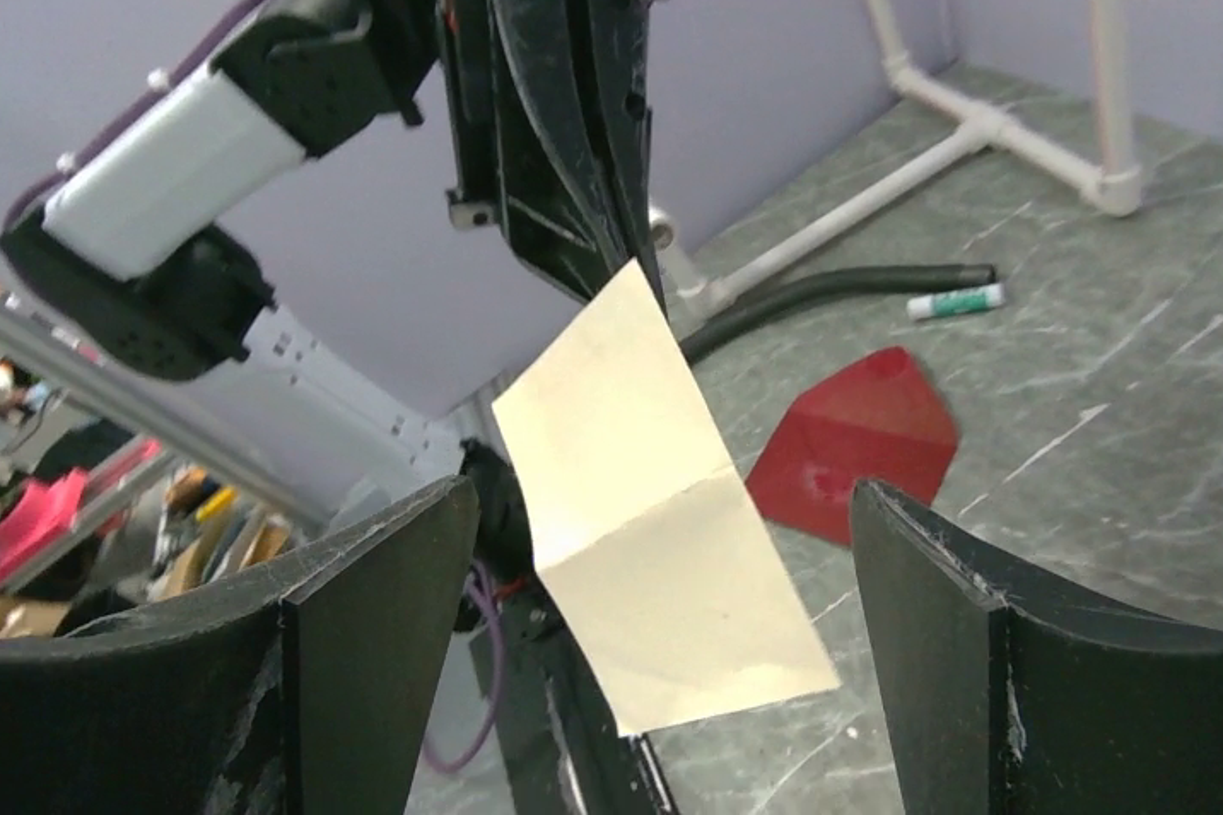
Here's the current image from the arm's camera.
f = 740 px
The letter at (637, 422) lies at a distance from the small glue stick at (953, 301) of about 513 mm.
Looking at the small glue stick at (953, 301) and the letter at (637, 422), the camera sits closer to the letter.
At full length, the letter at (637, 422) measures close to 137 mm.
